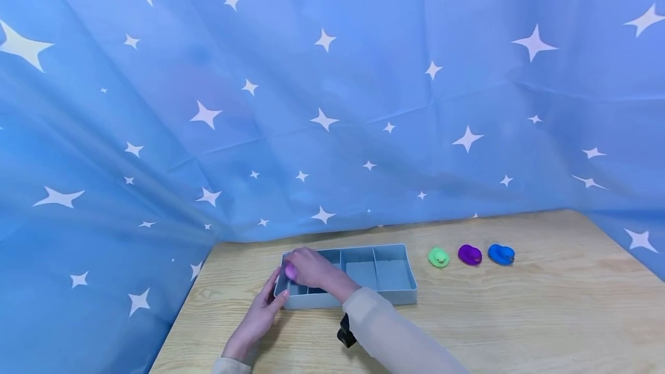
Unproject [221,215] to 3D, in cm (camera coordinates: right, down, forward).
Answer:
(-25.4, 7.7, 60.1)

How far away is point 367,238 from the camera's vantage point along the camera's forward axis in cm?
65.5

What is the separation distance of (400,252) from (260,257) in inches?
14.71

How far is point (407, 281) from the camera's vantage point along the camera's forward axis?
522mm

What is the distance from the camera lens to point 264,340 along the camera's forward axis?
0.50 m

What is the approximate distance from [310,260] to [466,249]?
0.35 meters

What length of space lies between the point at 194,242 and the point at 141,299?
185 mm

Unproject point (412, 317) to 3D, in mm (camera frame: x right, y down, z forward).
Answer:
(172, 288, 486)

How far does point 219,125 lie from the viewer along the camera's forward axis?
1.657 feet

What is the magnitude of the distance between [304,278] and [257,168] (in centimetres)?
28.8

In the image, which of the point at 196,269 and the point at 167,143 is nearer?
the point at 167,143

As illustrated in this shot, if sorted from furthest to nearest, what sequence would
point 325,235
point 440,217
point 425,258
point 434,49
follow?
1. point 325,235
2. point 440,217
3. point 425,258
4. point 434,49

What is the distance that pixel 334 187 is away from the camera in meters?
0.60

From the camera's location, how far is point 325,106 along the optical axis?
0.46 m

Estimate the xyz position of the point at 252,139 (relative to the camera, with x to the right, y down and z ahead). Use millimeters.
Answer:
(-157, -113, 527)

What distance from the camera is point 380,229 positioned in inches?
27.13

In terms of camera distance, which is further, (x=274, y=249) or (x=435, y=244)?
(x=274, y=249)

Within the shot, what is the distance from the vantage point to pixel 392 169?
57.1 cm

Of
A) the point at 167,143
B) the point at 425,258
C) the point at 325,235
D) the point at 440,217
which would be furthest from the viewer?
the point at 325,235

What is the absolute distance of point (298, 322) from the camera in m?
0.52

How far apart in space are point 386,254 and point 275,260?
293 millimetres

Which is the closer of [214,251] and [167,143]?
[167,143]

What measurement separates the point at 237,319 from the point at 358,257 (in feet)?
1.00
